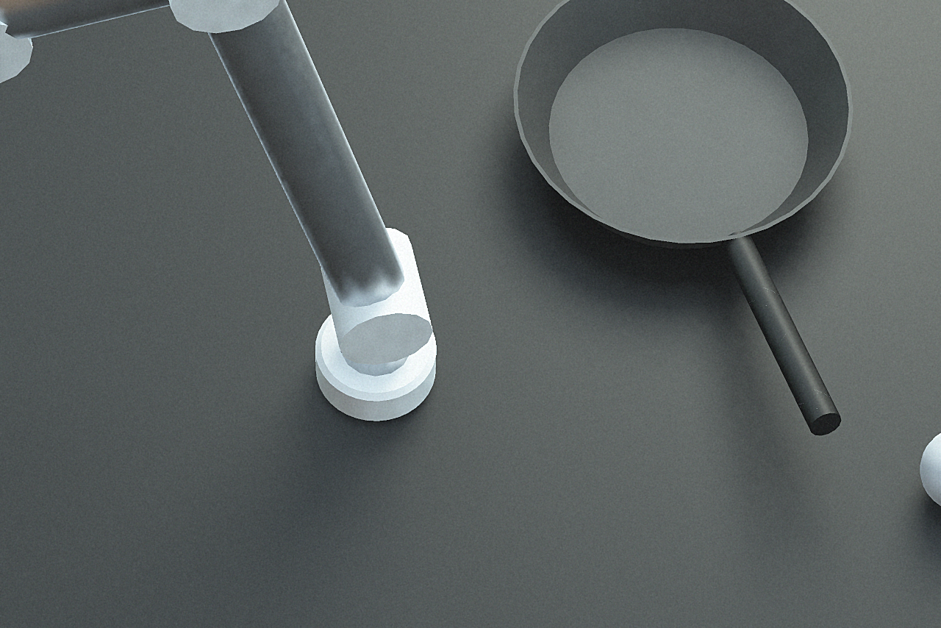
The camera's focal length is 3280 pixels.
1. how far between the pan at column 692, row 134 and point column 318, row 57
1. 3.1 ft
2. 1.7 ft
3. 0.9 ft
3
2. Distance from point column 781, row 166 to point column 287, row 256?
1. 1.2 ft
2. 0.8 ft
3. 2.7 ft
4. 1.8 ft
1
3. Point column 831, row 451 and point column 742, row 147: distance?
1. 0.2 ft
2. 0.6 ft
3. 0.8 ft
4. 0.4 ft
3
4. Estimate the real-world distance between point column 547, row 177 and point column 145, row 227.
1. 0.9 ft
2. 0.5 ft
1
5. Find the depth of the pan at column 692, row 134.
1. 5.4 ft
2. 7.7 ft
2
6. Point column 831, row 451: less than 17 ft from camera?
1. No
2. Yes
2
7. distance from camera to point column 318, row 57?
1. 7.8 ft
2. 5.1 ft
1
